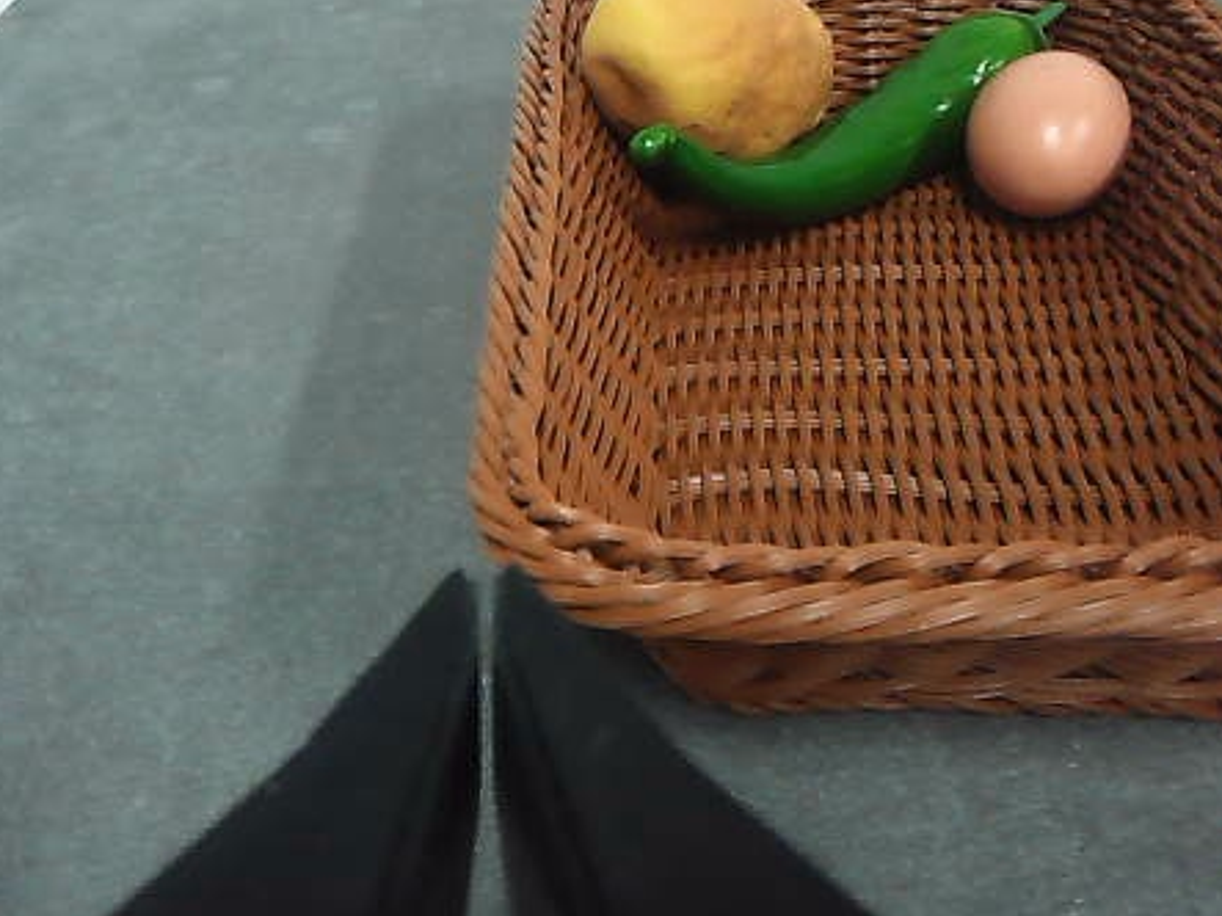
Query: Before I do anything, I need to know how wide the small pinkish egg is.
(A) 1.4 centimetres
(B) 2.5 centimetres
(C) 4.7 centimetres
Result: C
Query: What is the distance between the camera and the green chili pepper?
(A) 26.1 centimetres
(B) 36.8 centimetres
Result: B
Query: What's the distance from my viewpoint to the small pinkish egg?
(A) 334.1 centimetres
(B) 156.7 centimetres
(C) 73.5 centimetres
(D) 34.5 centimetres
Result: D
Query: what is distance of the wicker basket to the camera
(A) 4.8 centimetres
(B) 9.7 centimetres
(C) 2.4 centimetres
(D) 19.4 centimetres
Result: D
